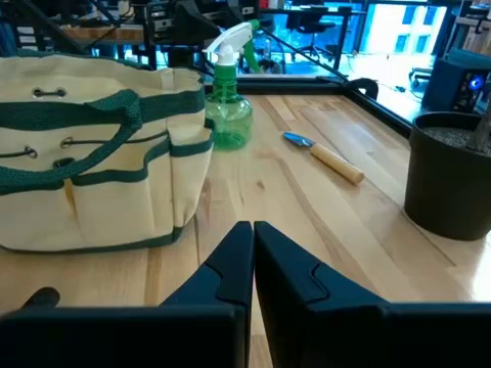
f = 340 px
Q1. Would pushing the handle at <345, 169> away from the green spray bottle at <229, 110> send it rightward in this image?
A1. yes

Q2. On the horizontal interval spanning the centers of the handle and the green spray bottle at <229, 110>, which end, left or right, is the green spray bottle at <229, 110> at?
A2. left

